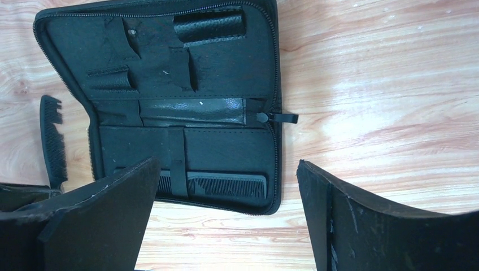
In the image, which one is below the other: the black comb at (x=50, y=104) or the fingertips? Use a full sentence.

In the image, the fingertips are below the black comb at (x=50, y=104).

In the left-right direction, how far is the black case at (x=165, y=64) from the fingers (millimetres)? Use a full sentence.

The left/right displacement of the black case at (x=165, y=64) relative to the tool tip is 59 millimetres left.

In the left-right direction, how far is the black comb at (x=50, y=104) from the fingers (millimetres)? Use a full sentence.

The left/right displacement of the black comb at (x=50, y=104) relative to the tool tip is 230 millimetres left.

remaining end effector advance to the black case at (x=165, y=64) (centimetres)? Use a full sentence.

The forward offset of the black case at (x=165, y=64) from the gripper's fingertips along the tool axis is 10.6 centimetres.

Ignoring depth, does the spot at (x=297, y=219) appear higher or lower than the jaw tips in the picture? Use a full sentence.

In the picture, the spot at (x=297, y=219) appears lower than the jaw tips.

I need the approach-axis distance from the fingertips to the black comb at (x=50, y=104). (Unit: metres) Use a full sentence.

Counting only the direction the gripper points, the black comb at (x=50, y=104) is ahead of the jaw tips by 0.139 metres.

